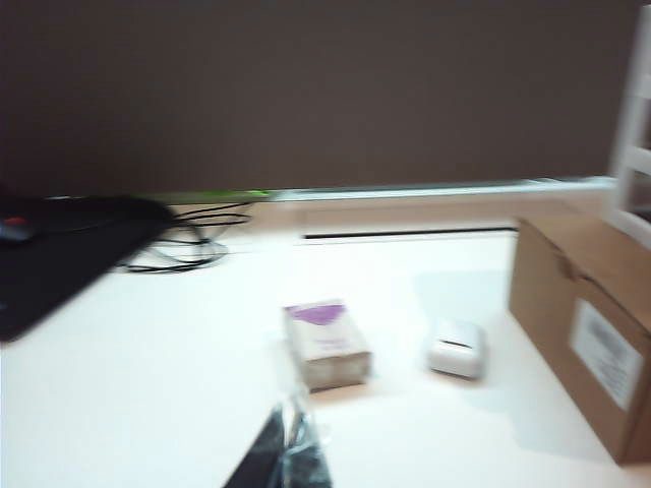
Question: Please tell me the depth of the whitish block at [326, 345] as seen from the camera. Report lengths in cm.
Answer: 33.6 cm

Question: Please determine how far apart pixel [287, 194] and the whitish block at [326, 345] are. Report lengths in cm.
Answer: 39.3 cm

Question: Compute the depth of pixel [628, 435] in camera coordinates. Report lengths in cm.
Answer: 26.6 cm

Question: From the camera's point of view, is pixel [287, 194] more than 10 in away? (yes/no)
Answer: yes

